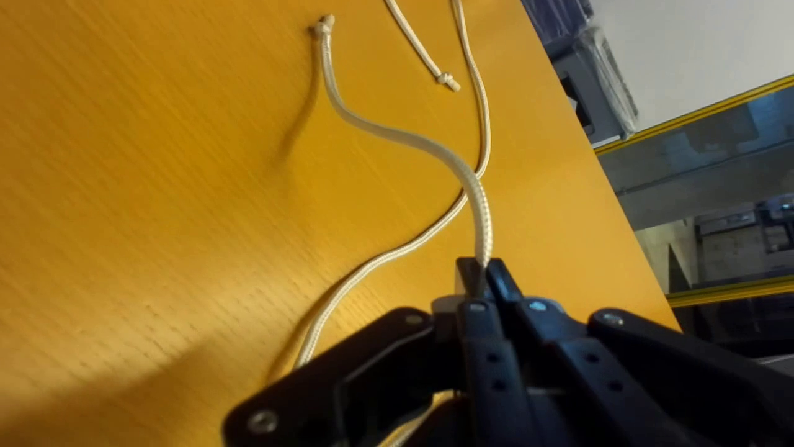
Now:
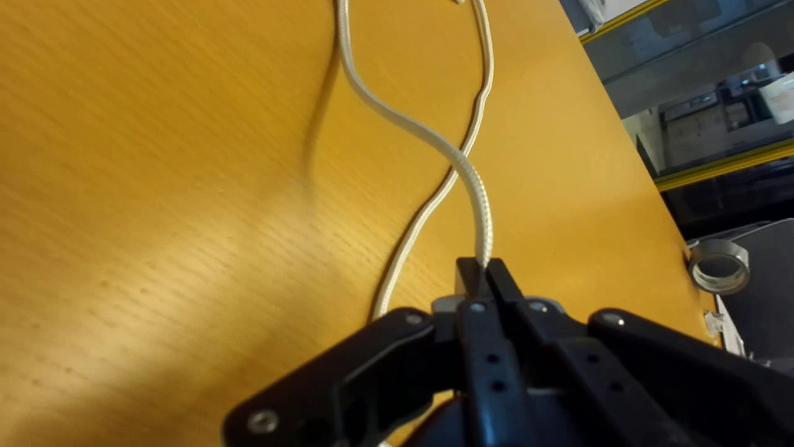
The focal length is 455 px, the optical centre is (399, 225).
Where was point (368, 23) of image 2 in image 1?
[356, 96]
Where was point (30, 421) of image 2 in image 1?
out of view
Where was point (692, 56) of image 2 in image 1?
[728, 174]
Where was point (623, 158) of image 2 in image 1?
[631, 261]
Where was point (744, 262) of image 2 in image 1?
hidden
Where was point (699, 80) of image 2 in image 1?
[735, 198]
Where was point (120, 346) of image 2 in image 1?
out of view
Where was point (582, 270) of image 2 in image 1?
hidden
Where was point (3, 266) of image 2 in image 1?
out of view
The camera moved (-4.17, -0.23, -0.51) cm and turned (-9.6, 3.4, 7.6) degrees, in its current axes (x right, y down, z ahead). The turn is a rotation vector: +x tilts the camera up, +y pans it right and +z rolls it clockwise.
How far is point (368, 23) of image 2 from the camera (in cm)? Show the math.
Same point in image 1: (356, 96)
Lens distortion: small
Without the rotation = (356, 96) rotated by (9.6, -3.4, -7.6) degrees = (302, 17)
Disparity in x = 302 - 368 = -66 px
Pixels from centre = 302 - 399 = -97 px
Depth = (focal length * move right - pixels from centre * move ahead) / disparity = (455 * (-4.17) - (-97) * (-0.51)) / (-66) = (-1897.35 - 49.47) / (-66) = -1946.82 / (-66) = 29.5 cm
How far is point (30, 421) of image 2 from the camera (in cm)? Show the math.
Same point in image 1: out of view, so can't triangulate
Depth by eye ~ 12.6 cm
